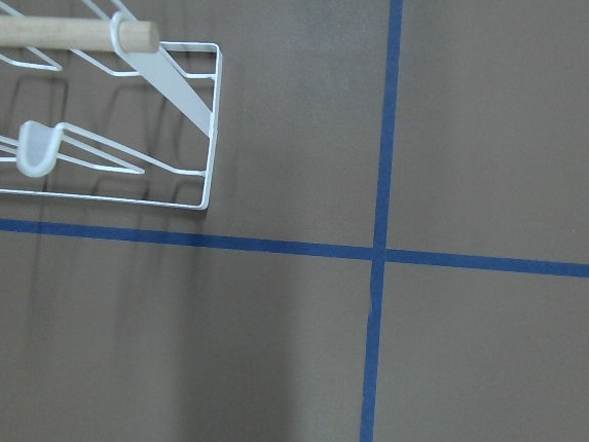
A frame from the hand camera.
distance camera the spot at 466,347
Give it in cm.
35.8

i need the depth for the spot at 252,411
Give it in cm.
36.4

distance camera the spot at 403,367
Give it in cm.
36.0

